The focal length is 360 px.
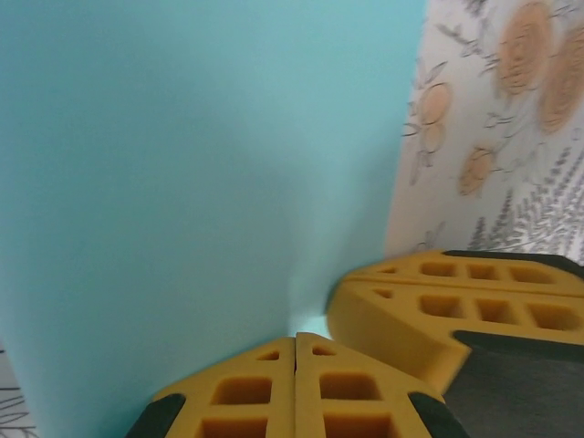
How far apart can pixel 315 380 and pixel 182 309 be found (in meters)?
0.030

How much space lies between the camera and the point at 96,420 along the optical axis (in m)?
0.071

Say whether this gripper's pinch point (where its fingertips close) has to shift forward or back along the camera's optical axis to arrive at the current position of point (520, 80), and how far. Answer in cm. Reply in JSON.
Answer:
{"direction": "forward", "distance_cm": 2.5}

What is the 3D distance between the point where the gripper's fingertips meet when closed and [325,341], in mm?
13

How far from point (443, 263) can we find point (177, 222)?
8.0cm

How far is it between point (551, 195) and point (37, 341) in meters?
0.208

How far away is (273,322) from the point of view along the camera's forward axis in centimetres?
9.3

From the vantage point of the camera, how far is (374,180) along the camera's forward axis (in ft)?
0.320

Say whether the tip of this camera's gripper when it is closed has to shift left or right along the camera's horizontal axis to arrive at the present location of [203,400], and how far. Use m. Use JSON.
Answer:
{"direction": "left", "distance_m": 0.017}

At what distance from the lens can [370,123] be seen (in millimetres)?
88

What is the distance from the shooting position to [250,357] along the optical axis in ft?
0.257

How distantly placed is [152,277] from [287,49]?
0.165ft

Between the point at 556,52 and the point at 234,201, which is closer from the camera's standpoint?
the point at 234,201

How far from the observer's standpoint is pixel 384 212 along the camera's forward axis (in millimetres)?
106

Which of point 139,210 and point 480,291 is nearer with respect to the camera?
point 139,210

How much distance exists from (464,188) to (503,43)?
0.046 m

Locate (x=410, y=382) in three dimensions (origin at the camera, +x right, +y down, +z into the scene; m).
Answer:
(0.023, 0.030, 0.066)

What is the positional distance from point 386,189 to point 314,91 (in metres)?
0.039

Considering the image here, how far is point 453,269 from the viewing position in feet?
0.349

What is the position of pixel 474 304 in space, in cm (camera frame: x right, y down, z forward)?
(4.6, 2.1, 8.7)

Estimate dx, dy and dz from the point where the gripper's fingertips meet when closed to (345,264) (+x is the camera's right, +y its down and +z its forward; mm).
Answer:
(15, -22, 11)

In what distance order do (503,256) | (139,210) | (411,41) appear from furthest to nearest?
1. (503,256)
2. (411,41)
3. (139,210)

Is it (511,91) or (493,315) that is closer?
(493,315)

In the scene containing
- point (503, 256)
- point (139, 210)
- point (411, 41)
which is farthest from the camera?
point (503, 256)

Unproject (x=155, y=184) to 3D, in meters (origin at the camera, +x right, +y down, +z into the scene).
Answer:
(-0.023, -0.006, 0.062)

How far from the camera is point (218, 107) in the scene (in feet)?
0.207

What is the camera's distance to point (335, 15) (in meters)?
0.072
